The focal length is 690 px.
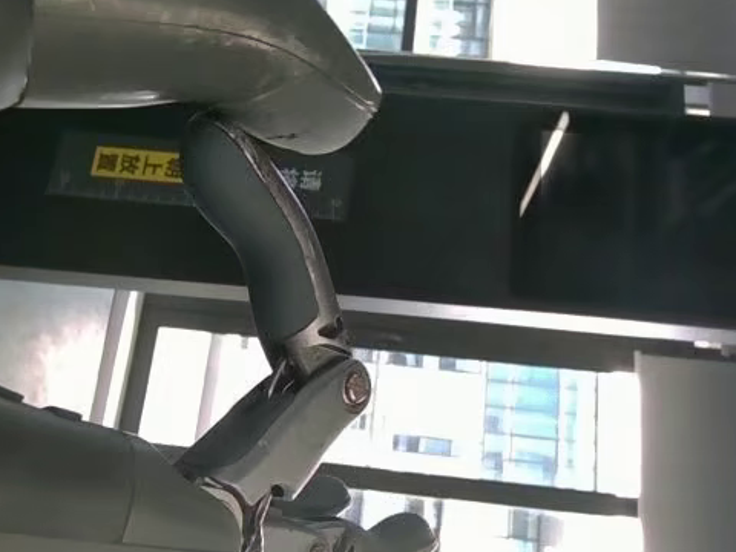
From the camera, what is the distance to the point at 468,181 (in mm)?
423

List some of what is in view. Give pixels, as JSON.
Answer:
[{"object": "windows", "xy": [480, 413]}]

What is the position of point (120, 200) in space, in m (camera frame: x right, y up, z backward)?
(-0.155, 0.047, -0.421)

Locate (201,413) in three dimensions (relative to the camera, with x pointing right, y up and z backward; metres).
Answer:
(-0.625, -0.514, -2.517)

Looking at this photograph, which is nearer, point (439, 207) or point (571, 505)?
point (439, 207)

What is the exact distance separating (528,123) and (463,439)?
2300 millimetres

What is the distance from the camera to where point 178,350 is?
8.344 ft

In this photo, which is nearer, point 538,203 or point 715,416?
point 538,203

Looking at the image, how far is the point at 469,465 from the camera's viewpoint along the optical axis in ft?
8.454

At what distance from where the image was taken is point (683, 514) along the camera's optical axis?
2.230 metres

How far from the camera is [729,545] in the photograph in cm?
219.6

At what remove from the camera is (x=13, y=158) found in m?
0.429

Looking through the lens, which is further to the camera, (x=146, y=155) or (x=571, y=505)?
(x=571, y=505)

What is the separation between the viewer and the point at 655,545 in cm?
220.8

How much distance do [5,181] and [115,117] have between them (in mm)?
81

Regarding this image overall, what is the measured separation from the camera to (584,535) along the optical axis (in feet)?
8.155

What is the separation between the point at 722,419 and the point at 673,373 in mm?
208

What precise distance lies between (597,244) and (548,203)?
0.123 ft
